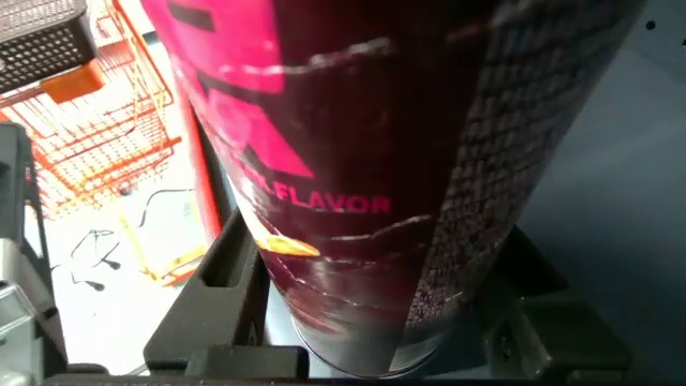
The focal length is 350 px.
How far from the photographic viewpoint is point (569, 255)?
18.0 centimetres

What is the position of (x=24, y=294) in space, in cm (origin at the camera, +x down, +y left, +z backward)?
(9.0, 28.0, -30.6)

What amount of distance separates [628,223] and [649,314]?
0.05 meters

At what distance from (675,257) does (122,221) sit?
1.47 meters

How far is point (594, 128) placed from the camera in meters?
0.22

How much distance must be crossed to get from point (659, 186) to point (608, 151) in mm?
31

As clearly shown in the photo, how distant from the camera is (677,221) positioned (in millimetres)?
184

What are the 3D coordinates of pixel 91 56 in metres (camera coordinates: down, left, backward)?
(-0.216, 0.397, -0.549)

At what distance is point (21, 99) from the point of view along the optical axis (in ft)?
1.78

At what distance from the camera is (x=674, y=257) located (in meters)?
0.17

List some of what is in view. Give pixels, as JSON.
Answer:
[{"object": "orange cart", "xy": [97, 128]}]

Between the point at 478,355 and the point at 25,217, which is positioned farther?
the point at 25,217

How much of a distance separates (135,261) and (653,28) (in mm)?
1370

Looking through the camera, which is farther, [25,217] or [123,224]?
[123,224]

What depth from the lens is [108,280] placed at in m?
1.17

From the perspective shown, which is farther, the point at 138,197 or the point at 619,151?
the point at 138,197

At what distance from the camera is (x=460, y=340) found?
15.9 cm

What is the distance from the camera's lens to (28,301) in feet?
1.00
